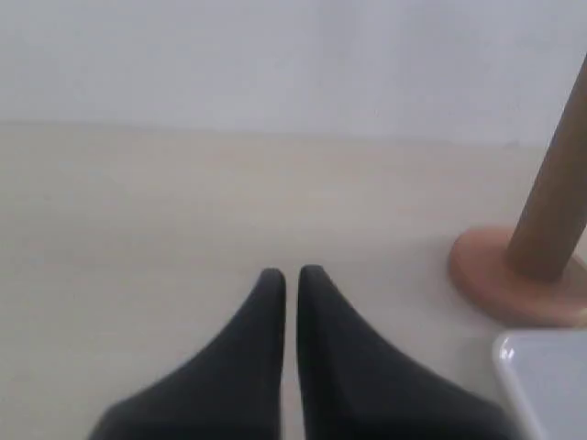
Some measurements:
Question: What about the tube seen at column 558, row 206, within 20 cm of the jaw tips? (Y/N)
Answer: N

